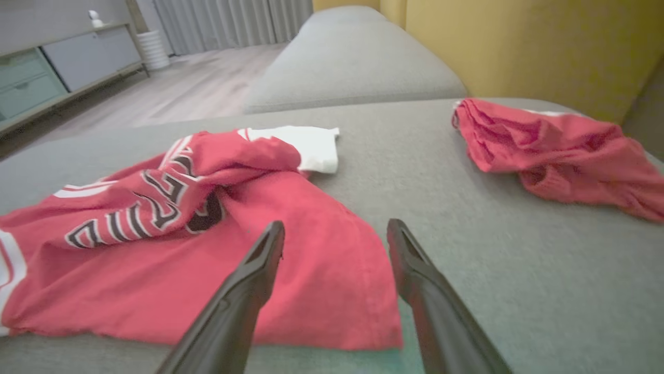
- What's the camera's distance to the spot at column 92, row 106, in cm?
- Depth: 201 cm.
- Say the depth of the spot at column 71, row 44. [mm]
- Looks like 1768 mm.
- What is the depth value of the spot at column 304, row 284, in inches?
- Roughly 6 in from the viewpoint.
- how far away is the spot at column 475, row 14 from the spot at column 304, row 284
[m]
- ~0.73 m
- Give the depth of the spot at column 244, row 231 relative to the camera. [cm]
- Somewhere near 19 cm.
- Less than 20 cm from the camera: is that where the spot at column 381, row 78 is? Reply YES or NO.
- NO
